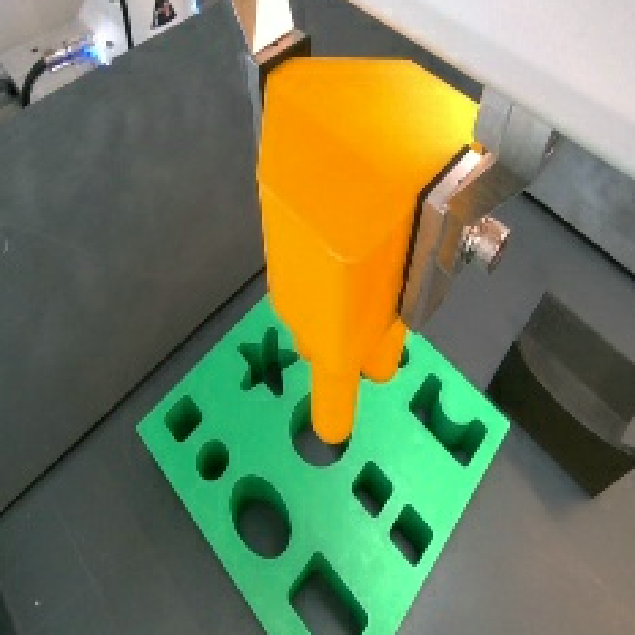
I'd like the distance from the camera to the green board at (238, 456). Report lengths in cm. 34.7cm
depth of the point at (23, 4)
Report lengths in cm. 64.0cm
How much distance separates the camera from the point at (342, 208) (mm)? 108mm
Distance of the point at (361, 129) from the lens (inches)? 4.8in
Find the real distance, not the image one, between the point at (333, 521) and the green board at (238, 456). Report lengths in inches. 3.4in
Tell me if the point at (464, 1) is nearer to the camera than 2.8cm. no
